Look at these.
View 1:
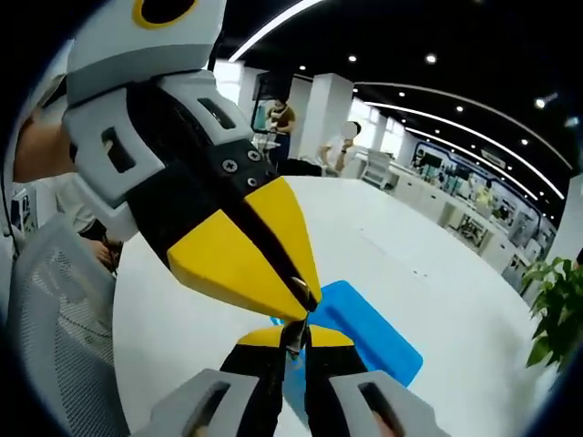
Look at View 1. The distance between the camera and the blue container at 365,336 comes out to 0.224 metres.
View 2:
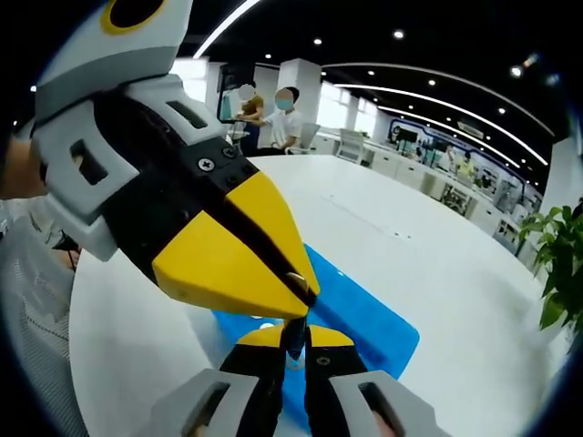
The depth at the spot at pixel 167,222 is 0.040 metres.
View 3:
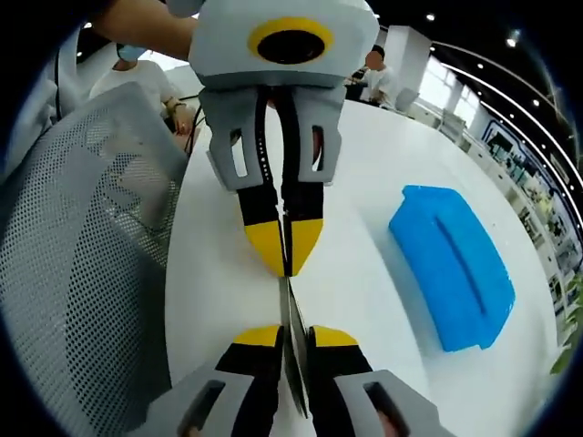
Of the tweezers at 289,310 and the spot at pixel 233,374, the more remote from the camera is the tweezers at 289,310.
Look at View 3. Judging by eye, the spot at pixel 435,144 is 0.494 metres from the camera.
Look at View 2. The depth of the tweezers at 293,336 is 0.085 metres.
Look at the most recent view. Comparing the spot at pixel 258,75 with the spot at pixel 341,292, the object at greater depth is the spot at pixel 341,292.
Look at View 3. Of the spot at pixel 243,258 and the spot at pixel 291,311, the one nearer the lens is the spot at pixel 291,311.
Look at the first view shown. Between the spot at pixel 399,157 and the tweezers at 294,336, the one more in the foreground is the tweezers at 294,336.
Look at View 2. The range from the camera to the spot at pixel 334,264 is 0.275 metres.
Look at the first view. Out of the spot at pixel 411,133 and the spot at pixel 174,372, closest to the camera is the spot at pixel 174,372.
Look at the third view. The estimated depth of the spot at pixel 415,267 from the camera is 0.157 metres.
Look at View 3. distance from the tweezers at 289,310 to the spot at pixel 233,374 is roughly 0.080 metres
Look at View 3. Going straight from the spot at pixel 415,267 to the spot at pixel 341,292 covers 0.082 metres.
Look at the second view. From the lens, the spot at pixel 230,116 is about 1.511 metres away.
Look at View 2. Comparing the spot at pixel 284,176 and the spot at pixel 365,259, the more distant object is the spot at pixel 284,176.
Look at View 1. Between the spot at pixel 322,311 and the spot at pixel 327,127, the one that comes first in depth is the spot at pixel 322,311.
